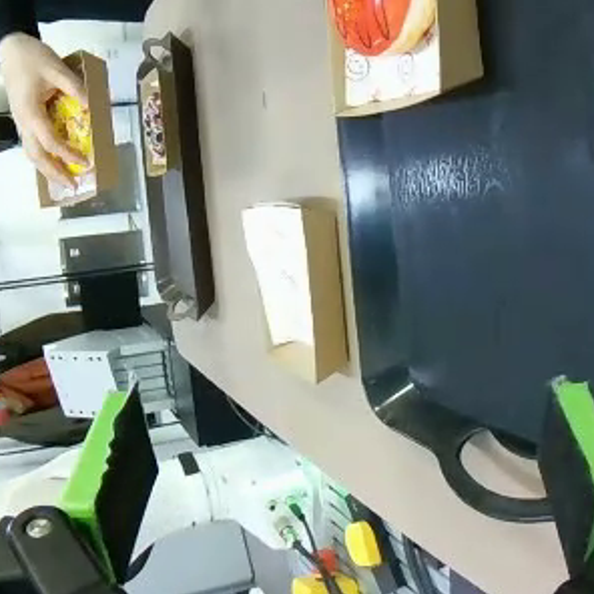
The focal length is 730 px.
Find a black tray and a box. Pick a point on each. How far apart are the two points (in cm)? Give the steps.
Black tray: pixel (534, 223), depth ≈ 34.6 cm
Box: pixel (293, 249), depth ≈ 61.4 cm
Offset in the image plane ≈ 13.4 cm
Depth offset = 61.4 - 34.6 = 26.8 cm
Distance = sqrt(offset in the image plane^2 + depth offset^2) = sqrt(13.4^2 + 26.8^2) = 30.0 cm
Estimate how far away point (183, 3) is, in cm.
94.2
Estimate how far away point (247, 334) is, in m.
0.816
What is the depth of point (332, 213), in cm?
57.1
